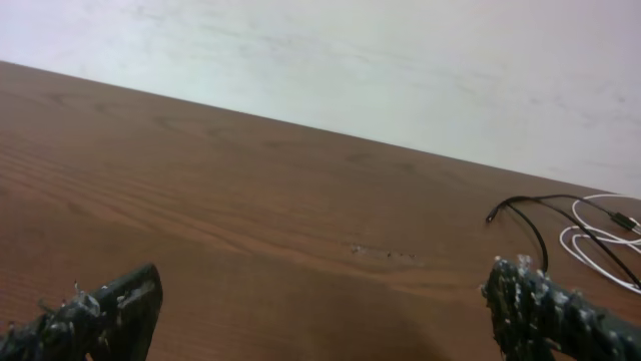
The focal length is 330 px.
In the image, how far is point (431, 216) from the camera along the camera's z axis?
0.43 meters

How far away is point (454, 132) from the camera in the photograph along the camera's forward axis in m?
0.58

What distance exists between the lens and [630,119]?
0.53 metres

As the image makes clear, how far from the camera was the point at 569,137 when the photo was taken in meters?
0.56

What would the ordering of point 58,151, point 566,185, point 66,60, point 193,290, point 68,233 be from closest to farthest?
1. point 193,290
2. point 68,233
3. point 58,151
4. point 566,185
5. point 66,60

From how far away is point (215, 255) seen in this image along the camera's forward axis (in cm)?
31.9

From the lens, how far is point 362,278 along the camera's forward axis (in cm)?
32.3

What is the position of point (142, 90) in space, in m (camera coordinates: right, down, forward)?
(-0.340, -0.172, 0.629)

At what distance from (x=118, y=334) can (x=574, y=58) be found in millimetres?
651

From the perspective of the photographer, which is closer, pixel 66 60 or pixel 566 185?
pixel 566 185

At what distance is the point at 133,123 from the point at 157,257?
30.0 cm

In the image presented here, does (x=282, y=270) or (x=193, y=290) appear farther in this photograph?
(x=282, y=270)

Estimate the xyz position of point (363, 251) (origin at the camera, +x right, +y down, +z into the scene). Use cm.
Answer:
(5.0, 7.9, 35.6)

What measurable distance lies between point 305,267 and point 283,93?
363mm

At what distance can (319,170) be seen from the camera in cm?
48.7

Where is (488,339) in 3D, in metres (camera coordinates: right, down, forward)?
(0.152, 0.142, 0.286)

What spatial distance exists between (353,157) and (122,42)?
1.535 ft

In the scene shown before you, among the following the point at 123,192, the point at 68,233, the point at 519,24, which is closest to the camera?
the point at 68,233

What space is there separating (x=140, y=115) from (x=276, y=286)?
0.41 meters

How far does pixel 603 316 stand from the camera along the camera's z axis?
0.209ft

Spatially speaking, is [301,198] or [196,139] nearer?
[301,198]

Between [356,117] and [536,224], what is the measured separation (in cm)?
32.6

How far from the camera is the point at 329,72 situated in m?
0.56
